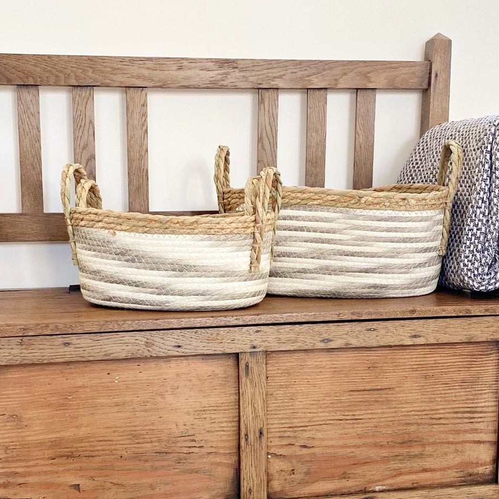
Now find how far the wooden seat lid seen at <268, 312> is from the antique oak settle bench seen at <203, 383>. Tell me briefly. About 0.5 feet apart.
how long is the woven storage basket seen at <356, 234>
Tell me briefly. 1.2 feet, roughly.
Measure how far the blue and white woven blanket seen at <479, 198> and the woven storage basket seen at <356, 234> are from each other. Tell me briefly. It comes to 0.7 feet.
